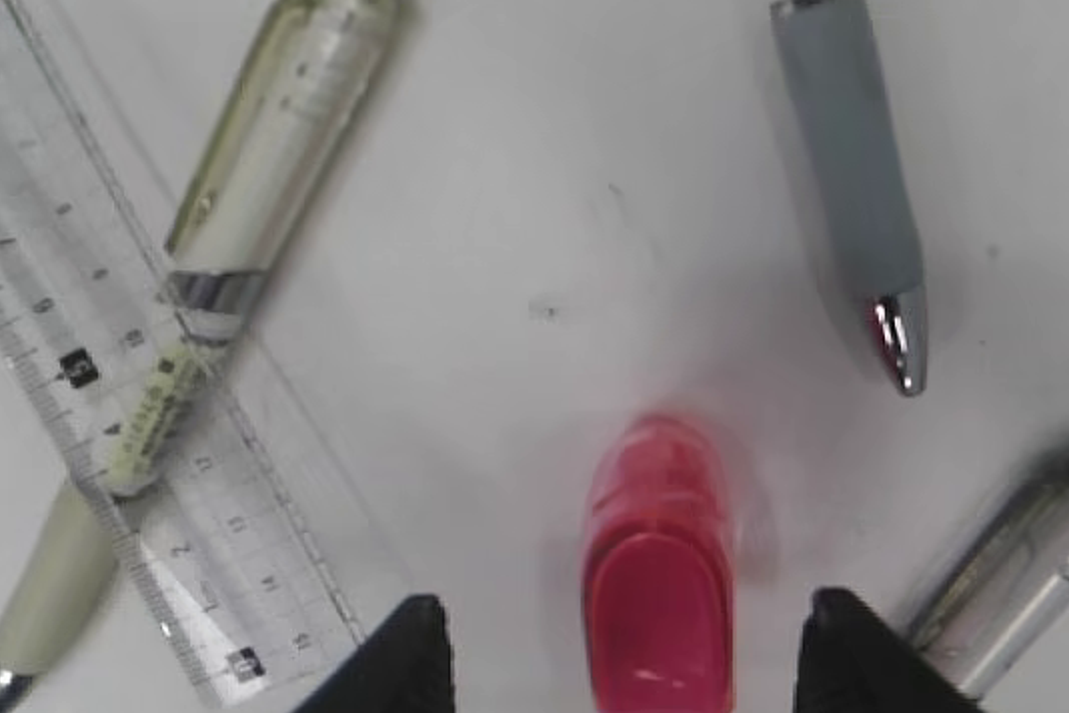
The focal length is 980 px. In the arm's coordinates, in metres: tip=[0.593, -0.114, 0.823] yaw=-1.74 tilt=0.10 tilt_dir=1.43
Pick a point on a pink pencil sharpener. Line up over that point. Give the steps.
Pink pencil sharpener: at (663, 575)
Going straight down, the gripper lands at: (619, 614)
Offset right in the image ≈ 0.005 m
Offset up in the image ≈ 0.006 m
Image right, in the arm's axes = (cos(yaw), sin(yaw)) = (cos(-1.74), sin(-1.74)) = (-0.168, -0.986)
Image up, in the arm's axes = (-sin(yaw), cos(yaw)) = (0.986, -0.168)
Move = offset right × image right + offset up × image up = 0.005 × (-0.168, -0.986) + 0.006 × (0.986, -0.168) = (0.005, -0.006) m
Target = tip + move = (0.593, -0.114) + (0.005, -0.006) = (0.598, -0.120) m
Distance to move = √(0.005² + (-0.006)²) = 0.008 m
Lined up already (within 0.02 m)? 0.008 < 0.02, so yes
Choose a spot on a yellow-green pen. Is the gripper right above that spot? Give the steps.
Yellow-green pen: at (267, 153)
Going straight down, the gripper lands at: (619, 614)
Offset right in the image ≈ -0.051 m
Offset up in the image ≈ 0.049 m
Image right, in the arm's axes = (cos(yaw), sin(yaw)) = (cos(-1.74), sin(-1.74)) = (-0.168, -0.986)
Image up, in the arm's axes = (-sin(yaw), cos(yaw)) = (0.986, -0.168)
Move = offset right × image right + offset up × image up = -0.051 × (-0.168, -0.986) + 0.049 × (0.986, -0.168) = (0.057, 0.042) m
Target = tip + move = (0.593, -0.114) + (0.057, 0.042) = (0.650, -0.072) m
Distance to move = √(0.057² + 0.042²) = 0.071 m
Lined up (within 0.02 m)? 0.071 ≥ 0.02, so no
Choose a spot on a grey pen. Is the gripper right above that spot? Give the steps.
Grey pen: at (855, 153)
Going straight down, the gripper lands at: (619, 614)
Offset right in the image ≈ 0.028 m
Offset up in the image ≈ 0.051 m
Image right, in the arm's axes = (cos(yaw), sin(yaw)) = (cos(-1.74), sin(-1.74)) = (-0.168, -0.986)
Image up, in the arm's axes = (-sin(yaw), cos(yaw)) = (0.986, -0.168)
Move = offset right × image right + offset up × image up = 0.028 × (-0.168, -0.986) + 0.051 × (0.986, -0.168) = (0.046, -0.036) m
Target = tip + move = (0.593, -0.114) + (0.046, -0.036) = (0.639, -0.150) m
Distance to move = √(0.046² + (-0.036)²) = 0.058 m
Lined up (within 0.02 m)? 0.058 ≥ 0.02, so no
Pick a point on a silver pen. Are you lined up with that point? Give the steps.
Silver pen: at (1045, 535)
Going straight down, the gripper lands at: (619, 614)
Offset right in the image ≈ 0.060 m
Offset up in the image ≈ -0.002 m
Image right, in the arm's axes = (cos(yaw), sin(yaw)) = (cos(-1.74), sin(-1.74)) = (-0.168, -0.986)
Image up, in the arm's axes = (-sin(yaw), cos(yaw)) = (0.986, -0.168)
Move = offset right × image right + offset up × image up = 0.060 × (-0.168, -0.986) + (-0.002) × (0.986, -0.168) = (-0.012, -0.059) m
Target = tip + move = (0.593, -0.114) + (-0.012, -0.059) = (0.581, -0.173) m
Distance to move = √((-0.012)² + (-0.059)²) = 0.060 m
Lined up (within 0.02 m)? 0.060 ≥ 0.02, so no
